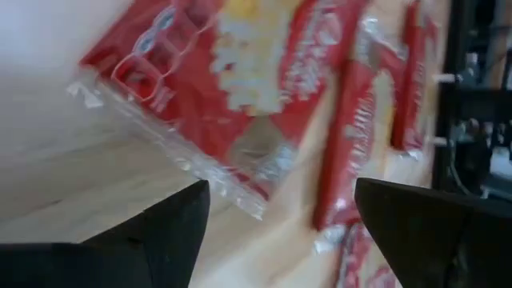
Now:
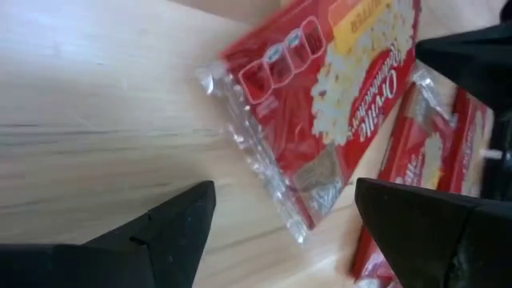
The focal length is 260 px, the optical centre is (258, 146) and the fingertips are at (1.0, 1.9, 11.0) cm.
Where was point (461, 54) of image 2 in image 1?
out of view
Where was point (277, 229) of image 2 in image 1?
[223, 208]
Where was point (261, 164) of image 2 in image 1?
[183, 157]
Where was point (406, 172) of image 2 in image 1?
[355, 118]
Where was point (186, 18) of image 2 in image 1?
out of view
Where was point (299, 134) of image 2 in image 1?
[215, 116]
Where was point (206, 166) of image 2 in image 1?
[111, 167]
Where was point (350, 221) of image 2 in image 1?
[306, 178]
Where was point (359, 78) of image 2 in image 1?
[280, 36]
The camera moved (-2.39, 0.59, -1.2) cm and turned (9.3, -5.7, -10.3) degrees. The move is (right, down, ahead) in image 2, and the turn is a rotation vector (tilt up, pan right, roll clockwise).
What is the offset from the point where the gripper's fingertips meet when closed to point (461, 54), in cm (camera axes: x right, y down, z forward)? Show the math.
Match in image 1: out of view, so can't triangulate
Depth ≈ 18.3 cm
Right of the camera ≈ 14.5 cm
Down from the camera ≈ -6.6 cm
Offset = (right, down, depth) − fingertips = (14.5, -6.6, 18.3) − (1.0, 1.9, 11.0) = (13.5, -8.5, 7.3) cm
Between the fingers? no
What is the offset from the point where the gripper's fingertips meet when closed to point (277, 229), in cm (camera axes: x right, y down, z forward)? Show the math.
Match in image 1: (223, 208)
Lens distortion: small
Corrected for the turn = (223, 208) rotated by (-9.3, 5.7, 10.3) degrees = (233, 248)
Disparity in x = 233 − 277 = -44 px
Pixels from centre = 233 − 258 = -25 px
Depth = (focal length × move right − pixels from centre × move ahead) ÷ disparity = (260 × (-2.39) − (-25) × (-1.2)) ÷ (-44) = (-621.4 − 30) ÷ (-44) = -651.4 ÷ (-44) = 14.8 cm
Right of the camera = (x − centre x) × depth ÷ focal length = (277 − 258) × 14.8 ÷ 260 = 1.1 cm
Down from the camera = (y − centre y) × depth ÷ focal length = (229 − 146) × 14.8 ÷ 260 = 4.7 cm
Offset = (right, down, depth) − fingertips = (1.1, 4.7, 14.8) − (1.0, 1.9, 11.0) = (0.1, 2.8, 3.8) cm
Between the fingers? no
